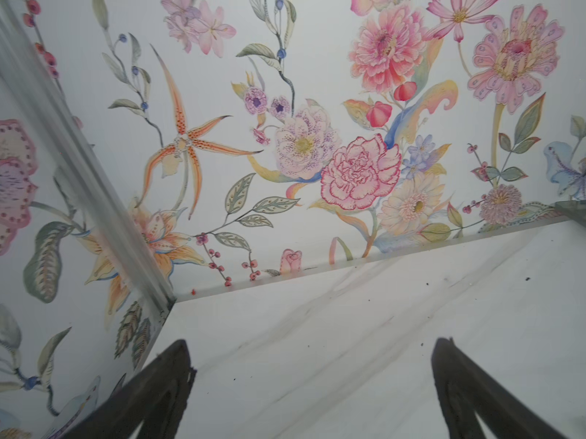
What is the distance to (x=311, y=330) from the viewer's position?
1.251ft

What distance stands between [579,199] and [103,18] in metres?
0.882

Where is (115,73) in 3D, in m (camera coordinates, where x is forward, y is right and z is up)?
(0.371, -0.253, 0.198)

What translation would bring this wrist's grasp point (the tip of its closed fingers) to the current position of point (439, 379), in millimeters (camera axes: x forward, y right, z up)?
(-9, 46, -7)

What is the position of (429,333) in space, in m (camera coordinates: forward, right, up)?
(0.329, 0.190, -0.147)

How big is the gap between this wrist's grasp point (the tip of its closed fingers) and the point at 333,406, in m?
0.251

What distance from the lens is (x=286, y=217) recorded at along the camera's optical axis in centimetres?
47.5

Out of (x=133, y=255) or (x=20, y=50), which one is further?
(x=133, y=255)

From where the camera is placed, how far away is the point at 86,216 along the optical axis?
42.1 centimetres

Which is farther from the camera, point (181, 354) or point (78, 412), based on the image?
point (78, 412)

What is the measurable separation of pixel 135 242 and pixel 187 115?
23.7cm

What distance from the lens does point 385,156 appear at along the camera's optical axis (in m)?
0.430

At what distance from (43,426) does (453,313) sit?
0.539 m

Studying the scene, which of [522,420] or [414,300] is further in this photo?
[414,300]

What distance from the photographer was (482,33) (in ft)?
1.150

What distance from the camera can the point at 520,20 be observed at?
344 millimetres

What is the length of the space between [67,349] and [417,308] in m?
0.496

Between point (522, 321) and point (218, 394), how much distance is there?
1.356 ft

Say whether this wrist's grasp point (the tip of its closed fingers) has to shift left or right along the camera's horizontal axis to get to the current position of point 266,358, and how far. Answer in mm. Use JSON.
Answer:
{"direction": "left", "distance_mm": 45}

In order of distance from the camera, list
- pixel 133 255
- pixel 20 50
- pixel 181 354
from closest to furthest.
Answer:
pixel 181 354
pixel 20 50
pixel 133 255

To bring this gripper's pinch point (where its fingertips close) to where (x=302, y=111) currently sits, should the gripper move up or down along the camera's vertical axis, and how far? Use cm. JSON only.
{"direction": "up", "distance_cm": 21.3}

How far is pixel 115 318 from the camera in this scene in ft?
1.453

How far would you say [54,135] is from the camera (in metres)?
0.377

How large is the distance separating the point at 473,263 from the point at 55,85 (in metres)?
0.700

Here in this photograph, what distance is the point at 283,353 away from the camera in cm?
35.9

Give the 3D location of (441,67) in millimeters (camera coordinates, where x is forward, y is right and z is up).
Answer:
(371, 238, 228)

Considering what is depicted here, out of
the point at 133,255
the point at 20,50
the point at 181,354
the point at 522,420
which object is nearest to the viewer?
the point at 522,420
